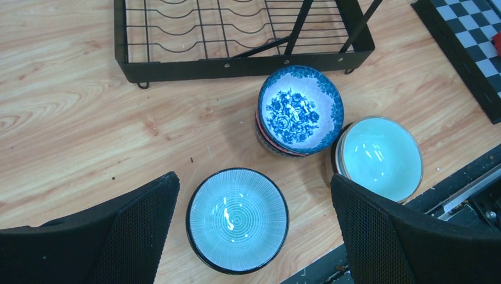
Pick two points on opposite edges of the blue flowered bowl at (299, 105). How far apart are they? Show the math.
Real size ≈ 11.8 cm
Edges: (286, 67), (315, 152)
Size in pixels = sqrt((315 - 286)^2 + (152 - 67)^2) = 90 px
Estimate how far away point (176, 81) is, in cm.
42.3
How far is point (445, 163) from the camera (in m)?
0.452
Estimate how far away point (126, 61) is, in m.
0.394
